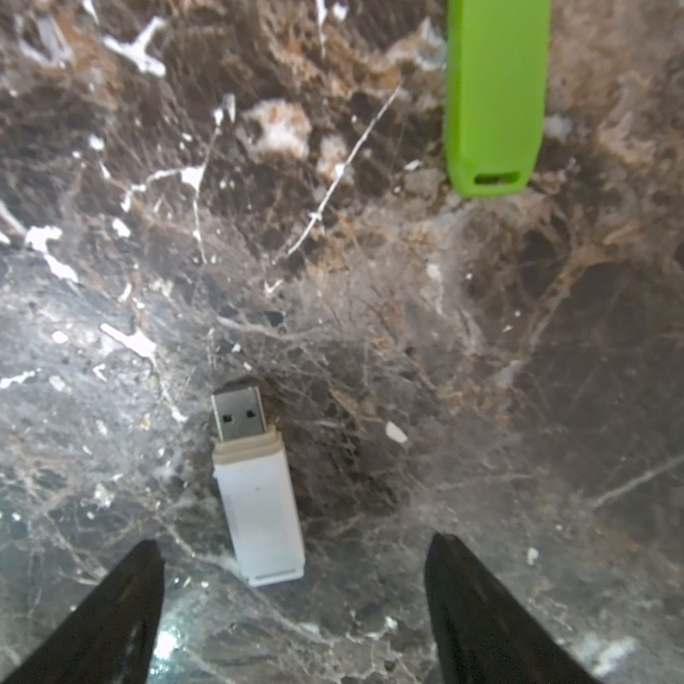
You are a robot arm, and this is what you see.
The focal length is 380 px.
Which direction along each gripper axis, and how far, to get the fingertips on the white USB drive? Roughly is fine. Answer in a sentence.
In the end effector's own frame, reaching the white USB drive takes a move of 11 mm to the left, 8 mm up and 8 mm forward.
